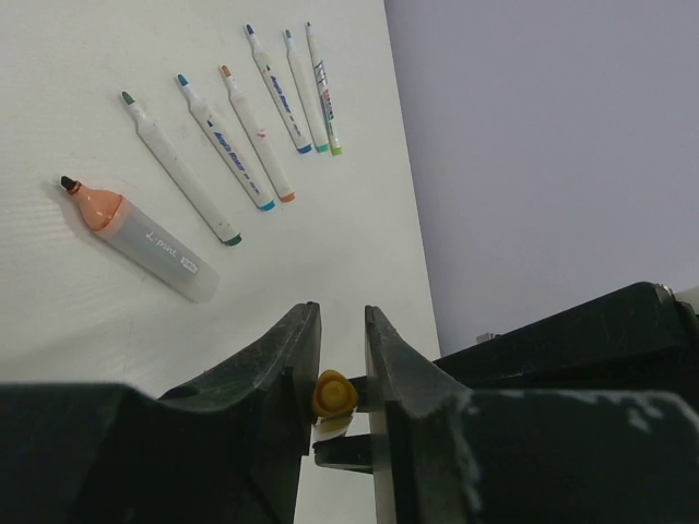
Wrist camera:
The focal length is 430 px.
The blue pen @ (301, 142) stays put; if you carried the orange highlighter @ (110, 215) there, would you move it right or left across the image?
right
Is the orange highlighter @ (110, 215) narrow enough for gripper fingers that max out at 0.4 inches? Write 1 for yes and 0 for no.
0
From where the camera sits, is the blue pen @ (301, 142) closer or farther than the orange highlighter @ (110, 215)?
farther
